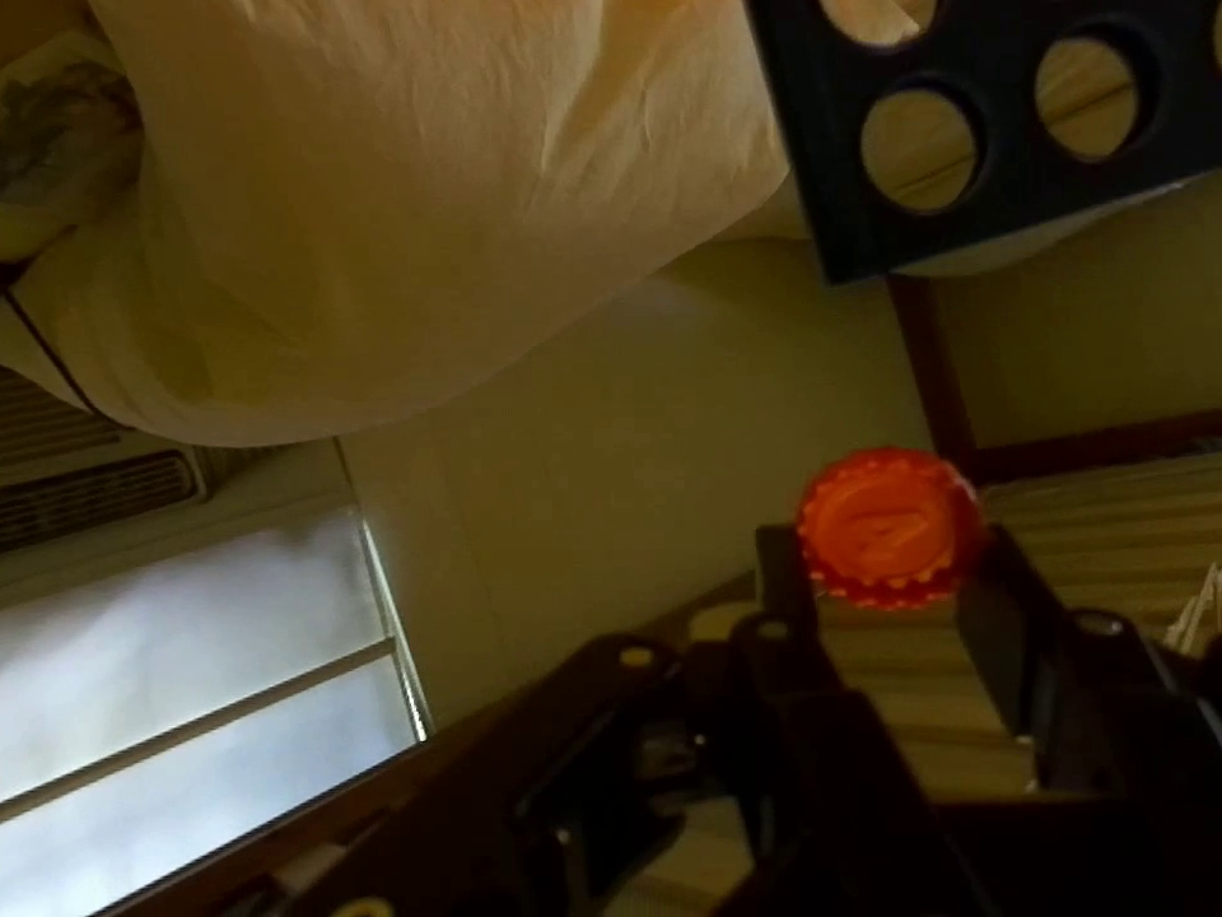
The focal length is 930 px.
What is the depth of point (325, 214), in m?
0.422
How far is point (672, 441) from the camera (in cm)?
166.2
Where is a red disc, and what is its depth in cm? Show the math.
Pixel: (886, 524)
Opposite edges: (796, 529), (985, 529)
Span in pixels = 985 - 796 = 189 px
Physical span ≈ 3.1 cm
Depth = focal length × physical span / span in pixels = 930 × 3.1 / 189 = 15.3 cm
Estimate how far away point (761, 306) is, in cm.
185.6
